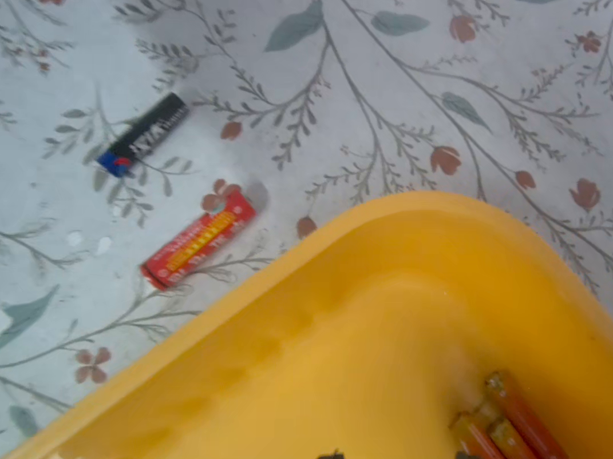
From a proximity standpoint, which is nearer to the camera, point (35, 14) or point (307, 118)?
point (307, 118)

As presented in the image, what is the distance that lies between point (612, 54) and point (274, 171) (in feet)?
0.660

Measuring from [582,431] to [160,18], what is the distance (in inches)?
10.24

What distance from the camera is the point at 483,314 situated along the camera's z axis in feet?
0.492

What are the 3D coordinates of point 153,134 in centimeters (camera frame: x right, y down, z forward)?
(-6.4, -3.9, 19.5)

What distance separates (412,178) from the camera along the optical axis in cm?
18.6

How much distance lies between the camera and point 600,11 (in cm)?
20.3

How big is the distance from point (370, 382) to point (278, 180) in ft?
0.316

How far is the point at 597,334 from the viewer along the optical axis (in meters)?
0.096

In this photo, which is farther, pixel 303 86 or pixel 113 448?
pixel 303 86

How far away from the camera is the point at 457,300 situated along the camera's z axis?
0.159m

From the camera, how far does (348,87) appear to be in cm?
20.3

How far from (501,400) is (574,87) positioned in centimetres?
16.5

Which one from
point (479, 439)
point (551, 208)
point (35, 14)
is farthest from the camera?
point (35, 14)

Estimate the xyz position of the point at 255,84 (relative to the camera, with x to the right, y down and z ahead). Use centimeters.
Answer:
(-2.2, -6.6, 20.7)

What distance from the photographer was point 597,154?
179 mm

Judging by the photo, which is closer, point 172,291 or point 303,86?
point 172,291

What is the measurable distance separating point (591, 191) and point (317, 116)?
14.6 centimetres

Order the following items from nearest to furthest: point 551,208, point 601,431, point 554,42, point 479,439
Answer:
point 601,431, point 479,439, point 551,208, point 554,42

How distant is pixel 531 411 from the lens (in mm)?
139

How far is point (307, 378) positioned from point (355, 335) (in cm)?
2.5

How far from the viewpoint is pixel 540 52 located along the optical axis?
0.199m

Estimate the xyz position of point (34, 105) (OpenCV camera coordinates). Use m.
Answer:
(-0.117, -0.050, 0.211)
